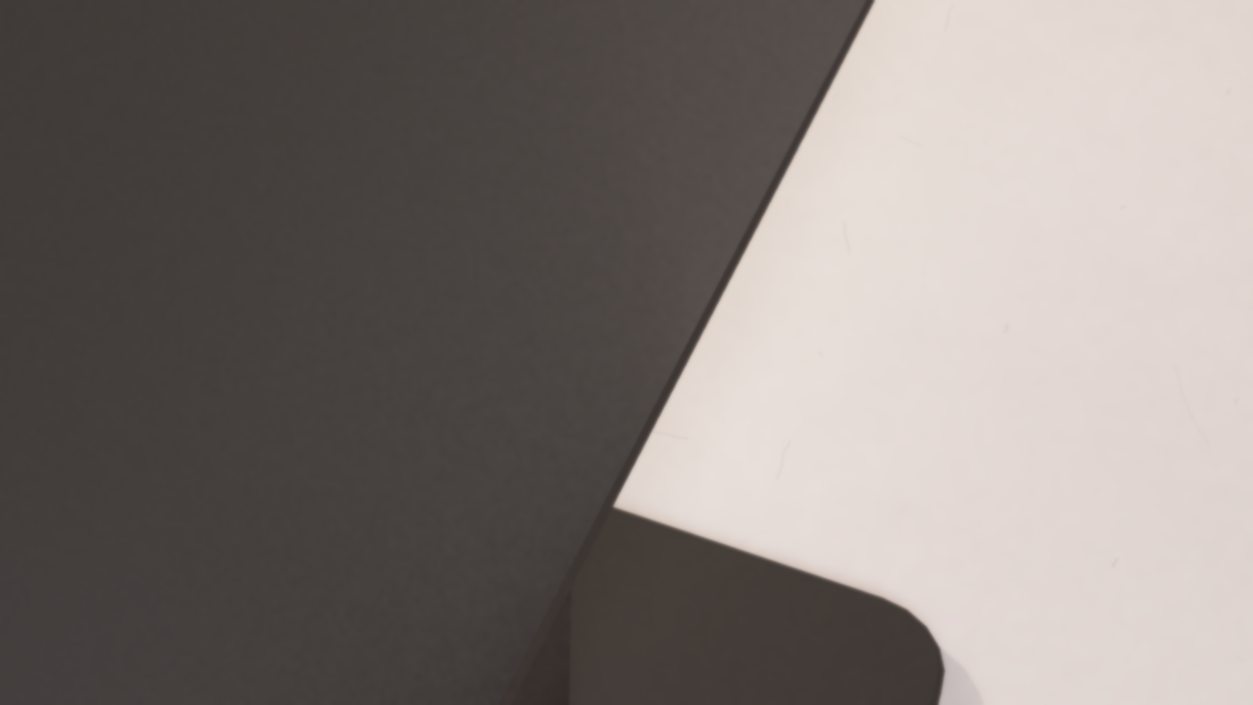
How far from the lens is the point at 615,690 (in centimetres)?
65.6

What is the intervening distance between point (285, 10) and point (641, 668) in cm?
39.3

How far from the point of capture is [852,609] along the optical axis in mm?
677

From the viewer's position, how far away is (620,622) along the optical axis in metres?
0.672

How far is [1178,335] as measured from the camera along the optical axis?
76.6 cm

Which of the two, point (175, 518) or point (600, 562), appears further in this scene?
point (600, 562)

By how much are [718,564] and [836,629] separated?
0.132ft

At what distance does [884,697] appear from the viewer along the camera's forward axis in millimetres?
657

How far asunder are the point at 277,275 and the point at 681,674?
1.191 feet

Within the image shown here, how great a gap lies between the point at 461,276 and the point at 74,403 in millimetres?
130

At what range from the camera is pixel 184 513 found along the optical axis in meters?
0.313

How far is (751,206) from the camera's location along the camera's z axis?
0.608 meters

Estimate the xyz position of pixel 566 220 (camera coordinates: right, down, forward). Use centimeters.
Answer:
(-1.1, -2.5, 44.6)

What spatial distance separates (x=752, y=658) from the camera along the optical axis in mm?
665

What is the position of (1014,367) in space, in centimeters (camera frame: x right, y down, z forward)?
(12.5, 0.5, 75.5)

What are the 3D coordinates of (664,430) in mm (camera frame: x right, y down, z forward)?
(12, 25, 733)

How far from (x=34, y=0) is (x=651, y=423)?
1.148 ft

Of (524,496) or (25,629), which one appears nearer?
(25,629)

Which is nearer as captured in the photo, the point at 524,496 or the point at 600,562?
the point at 524,496

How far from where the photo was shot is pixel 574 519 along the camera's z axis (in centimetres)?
52.7

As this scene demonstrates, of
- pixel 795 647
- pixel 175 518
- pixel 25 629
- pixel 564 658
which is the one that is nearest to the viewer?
pixel 25 629

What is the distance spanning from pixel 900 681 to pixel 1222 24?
335 millimetres

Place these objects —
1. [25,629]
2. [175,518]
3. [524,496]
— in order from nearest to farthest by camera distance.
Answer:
[25,629] → [175,518] → [524,496]
